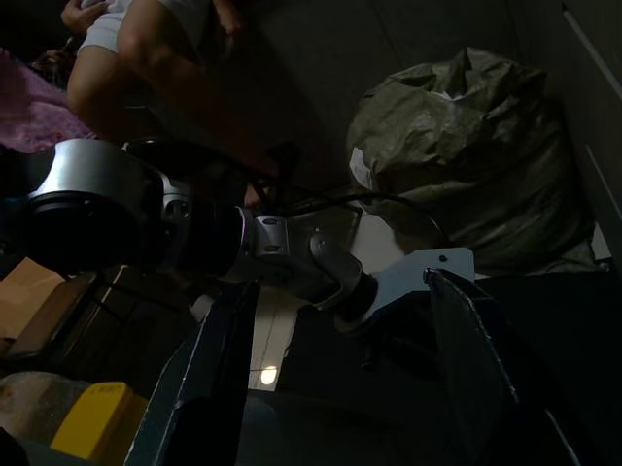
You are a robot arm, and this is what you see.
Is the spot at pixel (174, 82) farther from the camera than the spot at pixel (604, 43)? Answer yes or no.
yes

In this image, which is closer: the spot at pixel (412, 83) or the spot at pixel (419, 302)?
the spot at pixel (419, 302)

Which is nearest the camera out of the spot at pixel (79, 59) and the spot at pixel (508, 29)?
the spot at pixel (79, 59)

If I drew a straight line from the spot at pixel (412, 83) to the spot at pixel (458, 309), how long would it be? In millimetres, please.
about 1060 mm

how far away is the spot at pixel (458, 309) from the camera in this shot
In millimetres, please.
about 91 mm

